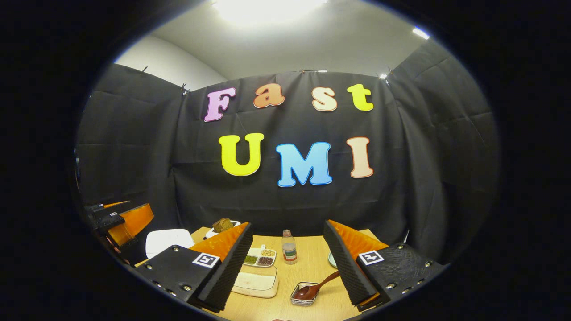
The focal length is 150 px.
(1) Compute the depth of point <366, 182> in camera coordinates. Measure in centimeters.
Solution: 82.6cm
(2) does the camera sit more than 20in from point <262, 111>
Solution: yes
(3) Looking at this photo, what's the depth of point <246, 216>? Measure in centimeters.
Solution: 87.3cm
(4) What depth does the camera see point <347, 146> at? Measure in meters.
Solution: 0.874m
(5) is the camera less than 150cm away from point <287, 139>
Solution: yes
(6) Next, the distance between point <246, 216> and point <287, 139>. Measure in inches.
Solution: 25.4in
